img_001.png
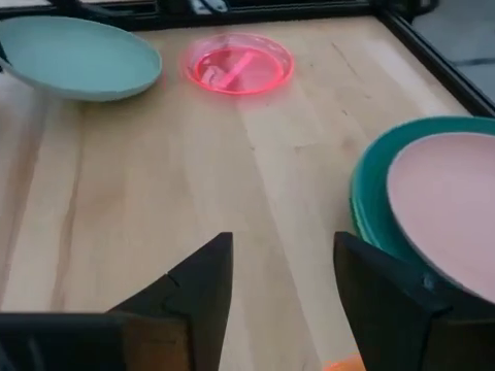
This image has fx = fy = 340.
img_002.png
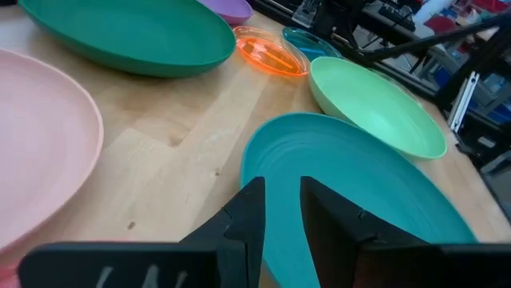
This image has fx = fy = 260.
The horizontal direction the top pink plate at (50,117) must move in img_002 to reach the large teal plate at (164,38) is right.
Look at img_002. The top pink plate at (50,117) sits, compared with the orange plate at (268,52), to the left in the photo.
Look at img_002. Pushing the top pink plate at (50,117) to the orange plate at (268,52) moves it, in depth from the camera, farther
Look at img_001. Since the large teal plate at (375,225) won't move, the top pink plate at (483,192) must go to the left in the image to meet it.
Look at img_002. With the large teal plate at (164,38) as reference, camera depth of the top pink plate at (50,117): closer.
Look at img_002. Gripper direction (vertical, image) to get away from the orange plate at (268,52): down.
